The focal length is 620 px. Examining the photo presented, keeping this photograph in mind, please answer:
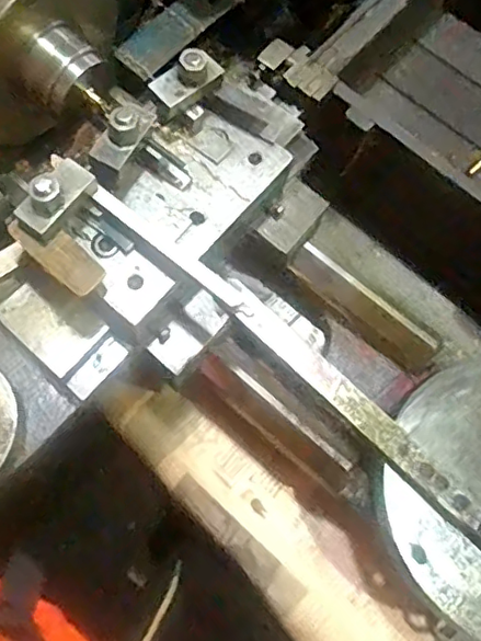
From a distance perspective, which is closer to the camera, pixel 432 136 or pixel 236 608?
pixel 236 608

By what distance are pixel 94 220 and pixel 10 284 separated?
91 mm

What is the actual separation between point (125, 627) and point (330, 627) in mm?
193

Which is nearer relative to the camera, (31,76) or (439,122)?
(31,76)

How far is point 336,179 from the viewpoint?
25.45 inches

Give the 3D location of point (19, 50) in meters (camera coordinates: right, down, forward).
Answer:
(-0.155, -0.188, 0.398)

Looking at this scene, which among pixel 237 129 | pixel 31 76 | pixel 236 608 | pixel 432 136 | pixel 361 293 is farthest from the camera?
pixel 432 136

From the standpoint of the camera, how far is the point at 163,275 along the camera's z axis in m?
0.42

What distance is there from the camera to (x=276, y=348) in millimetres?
474

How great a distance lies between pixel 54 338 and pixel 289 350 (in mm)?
174

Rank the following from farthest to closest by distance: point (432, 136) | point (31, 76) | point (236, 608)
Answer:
point (432, 136)
point (236, 608)
point (31, 76)

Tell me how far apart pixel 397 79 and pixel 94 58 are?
419 millimetres

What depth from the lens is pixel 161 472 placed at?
0.57 m

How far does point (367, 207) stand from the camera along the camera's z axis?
2.158ft

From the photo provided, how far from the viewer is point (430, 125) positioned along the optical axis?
2.258 feet

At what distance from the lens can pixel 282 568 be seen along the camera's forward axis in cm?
54.9

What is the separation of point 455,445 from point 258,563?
0.642ft

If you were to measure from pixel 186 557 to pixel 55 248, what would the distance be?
0.37 m

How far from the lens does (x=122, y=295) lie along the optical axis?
16.33 inches

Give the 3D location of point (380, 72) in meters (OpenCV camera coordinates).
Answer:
(0.163, -0.288, 0.698)

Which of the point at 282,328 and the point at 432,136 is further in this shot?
the point at 432,136

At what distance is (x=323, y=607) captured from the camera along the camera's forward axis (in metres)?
0.55

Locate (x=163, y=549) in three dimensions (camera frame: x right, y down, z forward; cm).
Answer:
(-7.6, 21.8, 63.3)
